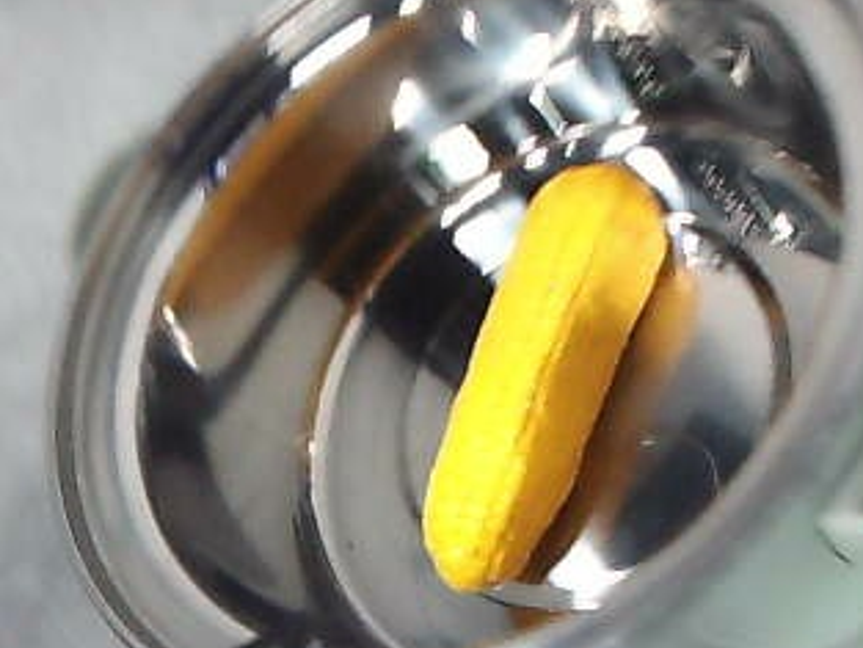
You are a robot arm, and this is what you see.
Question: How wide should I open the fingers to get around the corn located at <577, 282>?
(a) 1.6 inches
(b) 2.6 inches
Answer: a

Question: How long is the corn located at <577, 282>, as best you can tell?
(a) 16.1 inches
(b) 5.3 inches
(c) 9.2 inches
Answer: b

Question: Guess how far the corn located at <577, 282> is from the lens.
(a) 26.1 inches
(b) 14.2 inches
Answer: b

